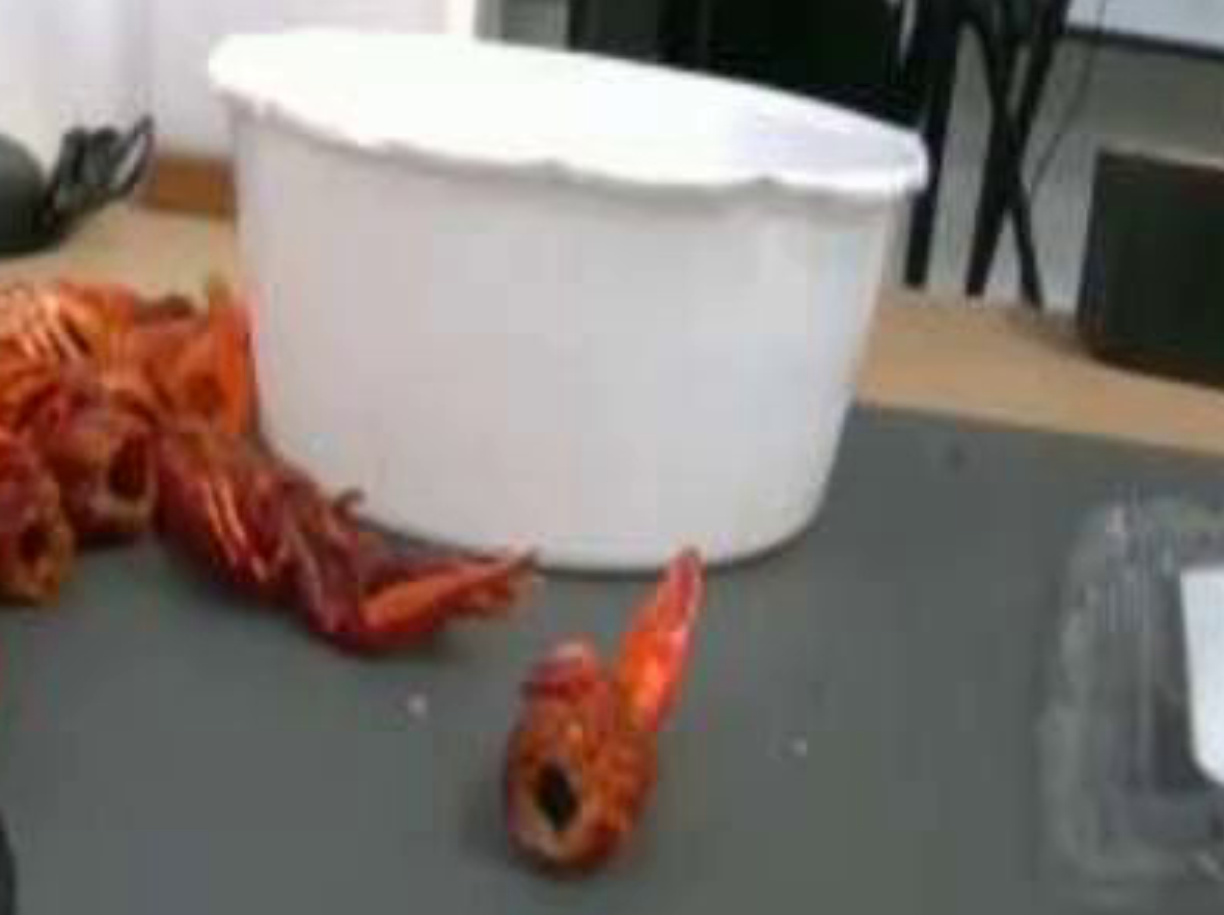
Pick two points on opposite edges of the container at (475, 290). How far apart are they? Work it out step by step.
True size ≈ 18.2 cm
Endpoints: (241, 245), (859, 365)
Size in the image = √((859 − 241)² + (365 − 245)²) = 630 px
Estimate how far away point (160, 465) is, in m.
0.421
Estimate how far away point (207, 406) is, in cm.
48.6
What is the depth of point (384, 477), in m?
0.430
